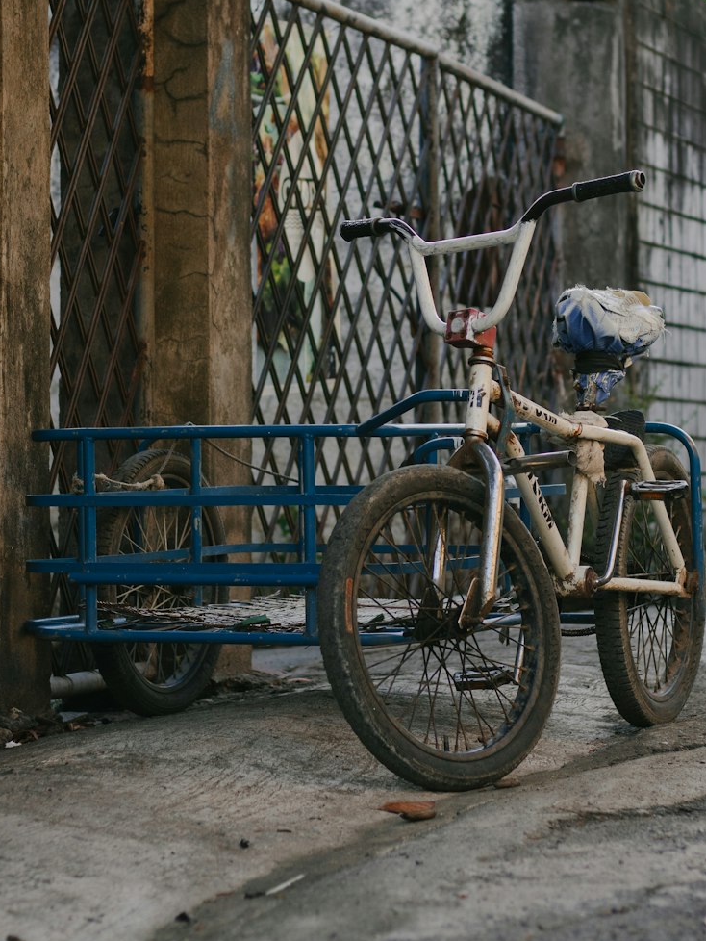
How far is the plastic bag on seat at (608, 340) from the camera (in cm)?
448.8
